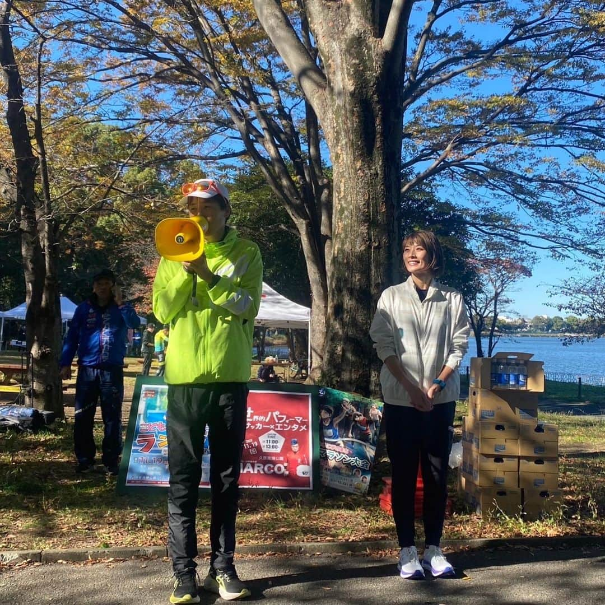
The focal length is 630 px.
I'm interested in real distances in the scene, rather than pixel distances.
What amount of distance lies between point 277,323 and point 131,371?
938cm

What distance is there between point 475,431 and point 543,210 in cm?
1113

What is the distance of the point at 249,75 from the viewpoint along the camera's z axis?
38.0 ft

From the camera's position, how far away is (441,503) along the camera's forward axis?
3.62 metres

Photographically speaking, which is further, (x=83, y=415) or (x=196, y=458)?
(x=83, y=415)

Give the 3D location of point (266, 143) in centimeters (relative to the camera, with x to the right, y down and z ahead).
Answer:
(-66, -297, 1170)

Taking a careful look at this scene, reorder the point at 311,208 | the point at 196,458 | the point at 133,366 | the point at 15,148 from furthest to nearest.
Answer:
the point at 133,366
the point at 311,208
the point at 15,148
the point at 196,458

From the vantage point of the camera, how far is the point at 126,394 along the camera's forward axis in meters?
15.7

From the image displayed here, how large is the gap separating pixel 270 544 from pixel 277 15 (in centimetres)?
609

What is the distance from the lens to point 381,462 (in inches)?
231

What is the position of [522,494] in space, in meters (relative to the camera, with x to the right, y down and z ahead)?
(1.61, 1.40, 4.59)

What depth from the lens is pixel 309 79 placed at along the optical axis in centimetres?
678

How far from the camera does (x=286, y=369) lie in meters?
29.9

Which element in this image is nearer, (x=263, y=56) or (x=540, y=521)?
(x=540, y=521)

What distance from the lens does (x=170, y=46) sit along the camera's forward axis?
1172 cm

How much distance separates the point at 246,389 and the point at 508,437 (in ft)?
7.46

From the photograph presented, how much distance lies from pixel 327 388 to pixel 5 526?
2.53 metres

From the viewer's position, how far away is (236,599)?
3.16m

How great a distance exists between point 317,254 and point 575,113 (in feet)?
20.2

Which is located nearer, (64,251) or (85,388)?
(85,388)

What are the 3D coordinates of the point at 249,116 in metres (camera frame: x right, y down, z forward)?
(-1.03, -3.57, 12.05)

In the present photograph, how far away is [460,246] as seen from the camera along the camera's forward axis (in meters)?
21.4

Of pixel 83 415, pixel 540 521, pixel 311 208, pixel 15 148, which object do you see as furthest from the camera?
pixel 311 208
